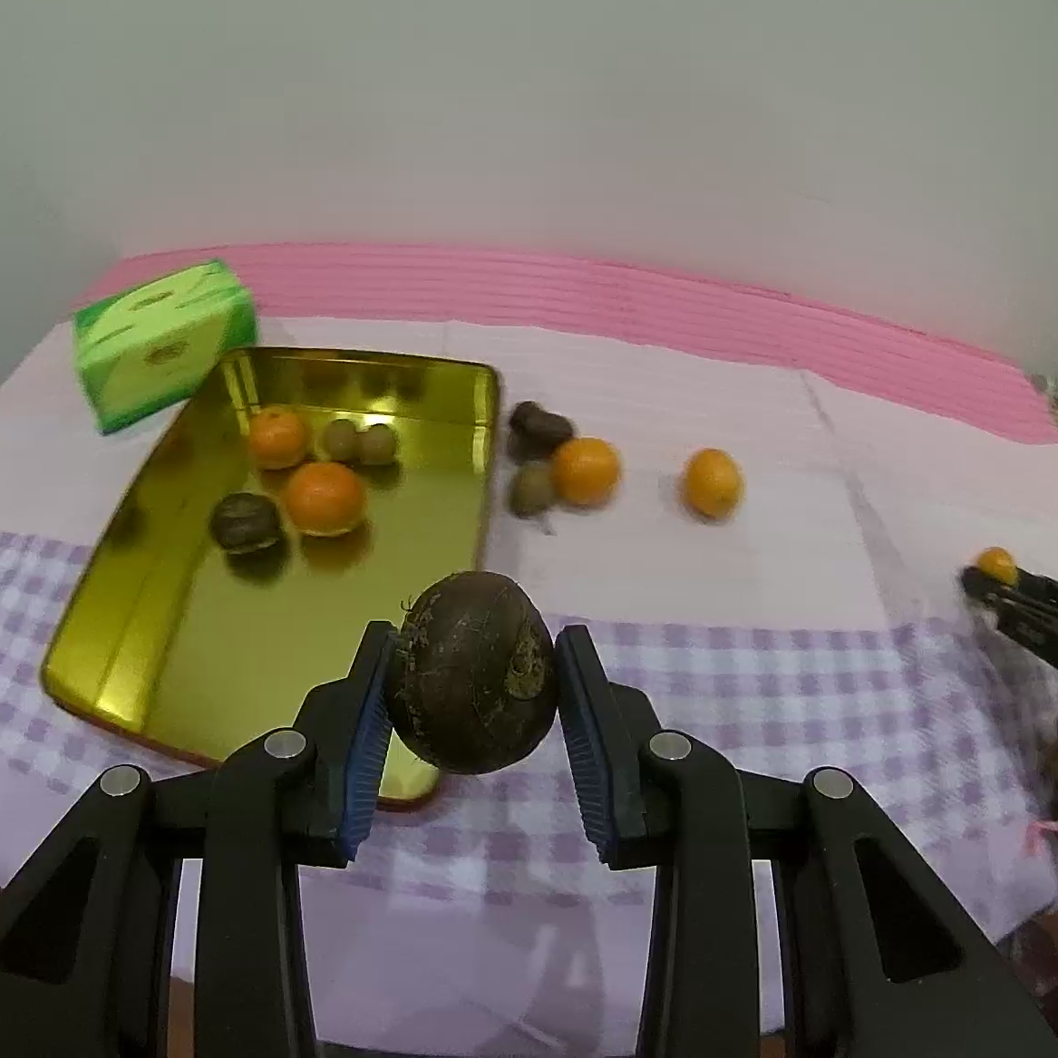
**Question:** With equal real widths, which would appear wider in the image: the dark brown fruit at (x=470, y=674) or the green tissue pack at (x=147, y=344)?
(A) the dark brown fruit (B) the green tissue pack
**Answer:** (A) the dark brown fruit

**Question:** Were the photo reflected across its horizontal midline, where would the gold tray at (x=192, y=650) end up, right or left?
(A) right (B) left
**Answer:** (B) left

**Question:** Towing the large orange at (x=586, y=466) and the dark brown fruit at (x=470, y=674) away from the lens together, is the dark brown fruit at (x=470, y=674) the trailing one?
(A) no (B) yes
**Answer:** (B) yes

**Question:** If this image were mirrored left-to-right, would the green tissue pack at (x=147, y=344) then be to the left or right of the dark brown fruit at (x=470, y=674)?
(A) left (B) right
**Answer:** (B) right

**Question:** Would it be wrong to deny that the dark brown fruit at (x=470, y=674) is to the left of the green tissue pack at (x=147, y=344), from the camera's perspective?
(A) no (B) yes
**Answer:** (A) no

